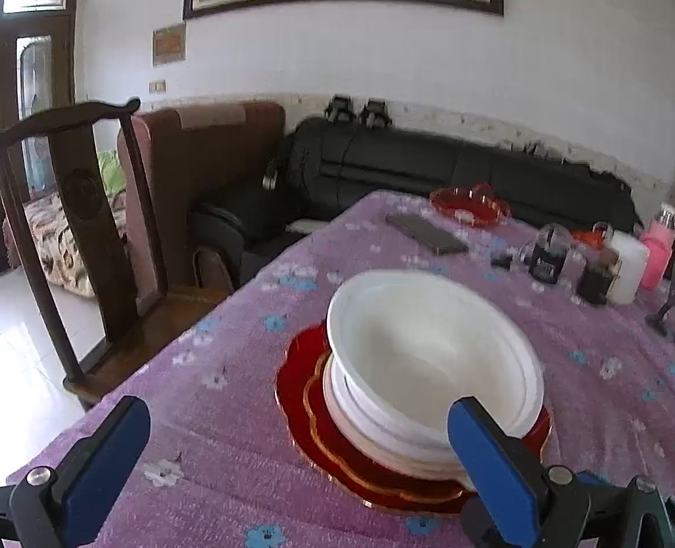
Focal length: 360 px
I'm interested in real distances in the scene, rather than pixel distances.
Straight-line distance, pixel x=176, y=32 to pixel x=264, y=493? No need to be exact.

2606 millimetres

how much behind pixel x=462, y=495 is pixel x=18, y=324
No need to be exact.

1139 millimetres

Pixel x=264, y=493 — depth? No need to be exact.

187 millimetres

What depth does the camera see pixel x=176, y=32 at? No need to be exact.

1799 millimetres

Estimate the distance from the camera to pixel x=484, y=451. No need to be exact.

83 millimetres

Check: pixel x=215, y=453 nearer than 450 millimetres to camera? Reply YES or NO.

YES

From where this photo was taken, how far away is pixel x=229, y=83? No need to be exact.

1894 millimetres

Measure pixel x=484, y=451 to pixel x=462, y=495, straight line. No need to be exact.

126 millimetres

